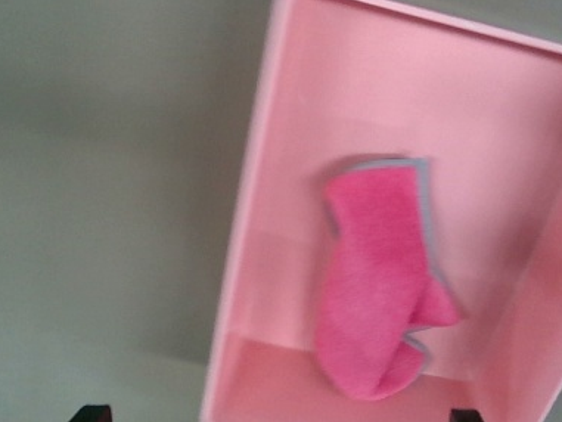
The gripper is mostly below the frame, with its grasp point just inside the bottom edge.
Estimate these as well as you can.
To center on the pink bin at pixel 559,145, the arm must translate right.
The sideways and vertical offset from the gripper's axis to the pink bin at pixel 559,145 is 0.19 m to the right and 0.08 m up.
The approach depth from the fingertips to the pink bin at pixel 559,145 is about 0.27 m.
